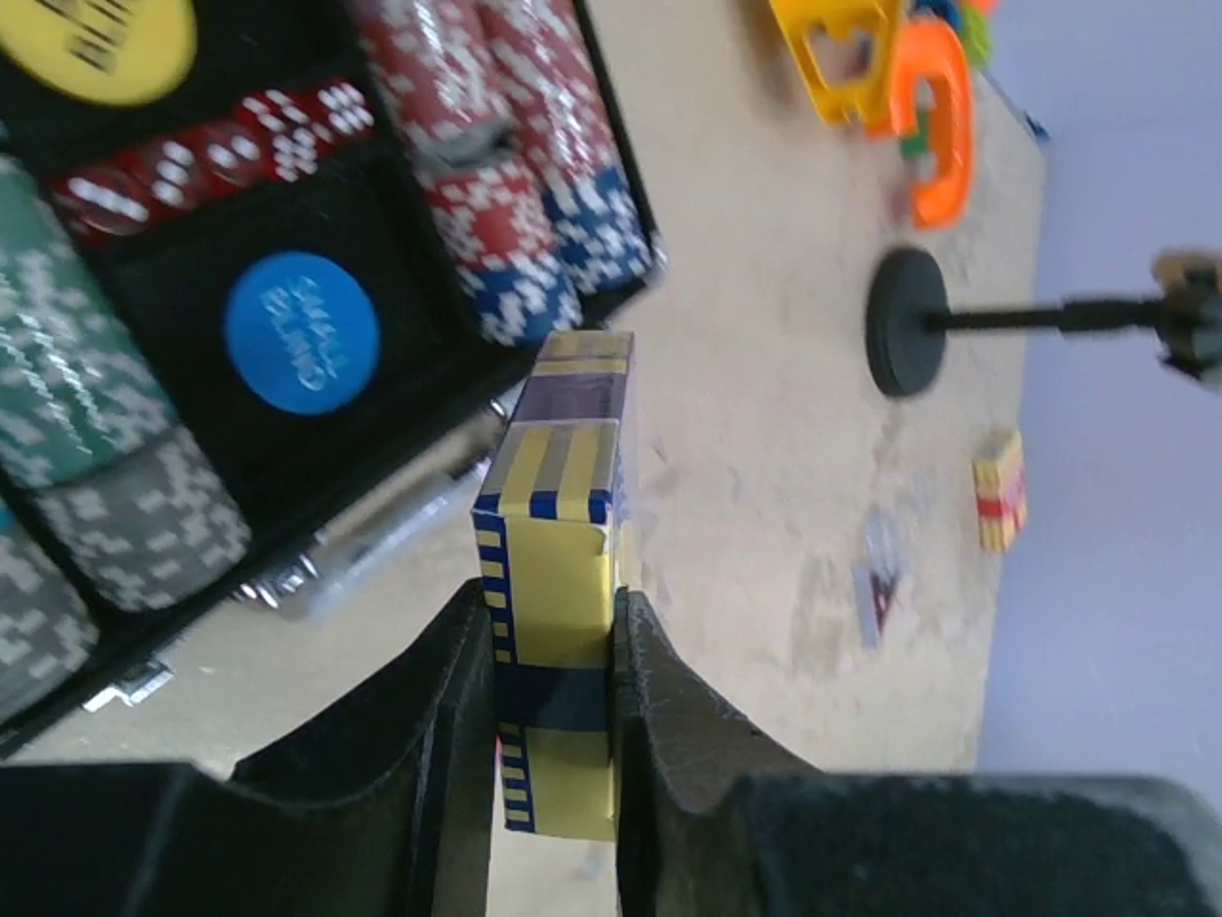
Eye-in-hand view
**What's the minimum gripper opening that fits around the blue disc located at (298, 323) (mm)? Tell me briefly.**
The blue disc located at (298, 323): about 50 millimeters.

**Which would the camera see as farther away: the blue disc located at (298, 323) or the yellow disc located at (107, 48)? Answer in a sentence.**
The blue disc is the farther one.

